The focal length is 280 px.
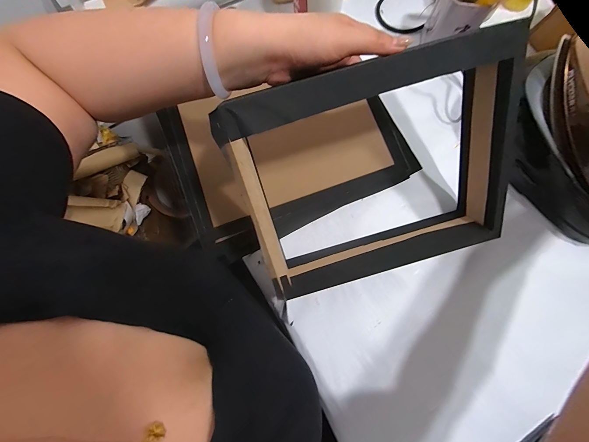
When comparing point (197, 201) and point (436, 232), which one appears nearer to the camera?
point (436, 232)

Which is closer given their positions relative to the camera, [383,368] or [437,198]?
[383,368]

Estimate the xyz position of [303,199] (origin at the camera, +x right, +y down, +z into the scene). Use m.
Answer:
(0.015, -0.034, 0.441)

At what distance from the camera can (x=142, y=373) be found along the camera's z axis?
0.620ft

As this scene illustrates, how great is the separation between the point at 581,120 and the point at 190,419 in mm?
534

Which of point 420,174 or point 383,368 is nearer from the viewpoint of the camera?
point 383,368

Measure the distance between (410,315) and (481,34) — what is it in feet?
1.149

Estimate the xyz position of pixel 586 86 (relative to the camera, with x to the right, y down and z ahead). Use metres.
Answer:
(0.355, -0.163, 0.337)

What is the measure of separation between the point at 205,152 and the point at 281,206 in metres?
0.158

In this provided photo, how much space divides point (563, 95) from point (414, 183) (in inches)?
8.04

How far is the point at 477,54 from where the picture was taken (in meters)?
0.263

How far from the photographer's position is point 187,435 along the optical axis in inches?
7.12

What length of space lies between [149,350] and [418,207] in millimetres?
403

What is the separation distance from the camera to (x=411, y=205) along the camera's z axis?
443 millimetres

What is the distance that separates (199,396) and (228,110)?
240 mm

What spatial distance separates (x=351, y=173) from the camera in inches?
17.48

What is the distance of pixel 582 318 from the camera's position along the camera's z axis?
1.288 ft

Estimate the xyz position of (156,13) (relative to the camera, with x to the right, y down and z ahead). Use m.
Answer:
(-0.127, -0.190, 0.254)

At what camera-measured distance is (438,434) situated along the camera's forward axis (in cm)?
38.2

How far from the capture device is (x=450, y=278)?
422 mm

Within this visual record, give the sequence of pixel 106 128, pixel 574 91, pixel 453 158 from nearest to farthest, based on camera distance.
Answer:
1. pixel 574 91
2. pixel 453 158
3. pixel 106 128

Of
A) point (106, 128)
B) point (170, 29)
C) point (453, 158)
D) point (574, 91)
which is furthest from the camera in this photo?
point (106, 128)

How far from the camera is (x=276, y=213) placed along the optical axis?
0.438 metres
